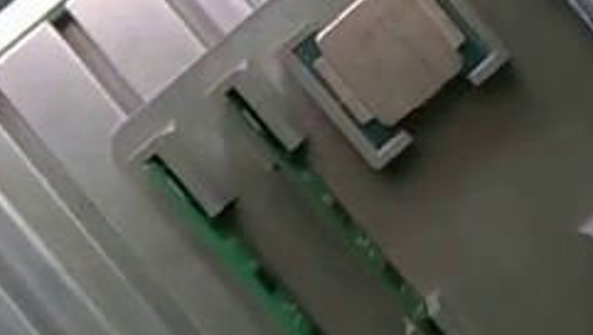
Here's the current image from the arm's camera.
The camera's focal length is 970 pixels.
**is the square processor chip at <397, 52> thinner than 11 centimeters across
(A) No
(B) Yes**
(B)

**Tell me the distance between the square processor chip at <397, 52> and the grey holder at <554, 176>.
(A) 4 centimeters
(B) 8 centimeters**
(B)

